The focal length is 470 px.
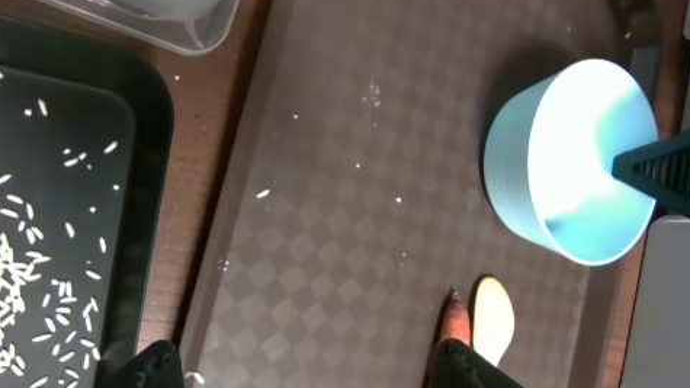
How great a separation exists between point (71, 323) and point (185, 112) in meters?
0.106

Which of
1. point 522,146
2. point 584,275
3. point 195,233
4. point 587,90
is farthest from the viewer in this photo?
point 584,275

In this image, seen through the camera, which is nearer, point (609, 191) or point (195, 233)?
point (195, 233)

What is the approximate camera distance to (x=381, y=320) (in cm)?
27.2

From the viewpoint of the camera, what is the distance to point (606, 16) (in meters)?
0.366

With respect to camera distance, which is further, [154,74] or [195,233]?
[195,233]

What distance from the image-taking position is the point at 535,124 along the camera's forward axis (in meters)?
0.273

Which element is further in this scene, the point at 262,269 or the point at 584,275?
the point at 584,275

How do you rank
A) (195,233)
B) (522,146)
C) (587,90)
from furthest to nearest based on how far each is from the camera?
(587,90) → (522,146) → (195,233)

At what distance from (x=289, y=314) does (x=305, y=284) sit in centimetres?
1.8

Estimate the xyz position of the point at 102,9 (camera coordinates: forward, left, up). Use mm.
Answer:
(192, 104, 79)

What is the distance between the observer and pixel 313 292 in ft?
0.820

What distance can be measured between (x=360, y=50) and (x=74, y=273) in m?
0.182

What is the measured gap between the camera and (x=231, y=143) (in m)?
0.228

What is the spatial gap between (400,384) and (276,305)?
9.5 centimetres

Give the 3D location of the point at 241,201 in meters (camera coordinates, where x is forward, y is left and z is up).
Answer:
(0.228, 0.051, -0.004)

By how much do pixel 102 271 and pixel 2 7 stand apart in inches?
4.54

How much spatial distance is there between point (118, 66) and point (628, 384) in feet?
1.371

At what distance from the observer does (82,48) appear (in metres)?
0.168

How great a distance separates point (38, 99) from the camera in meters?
0.184

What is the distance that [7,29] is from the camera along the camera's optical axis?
152mm

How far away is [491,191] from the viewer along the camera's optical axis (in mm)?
303

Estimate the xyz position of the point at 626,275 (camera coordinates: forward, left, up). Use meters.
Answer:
(0.389, -0.220, -0.064)
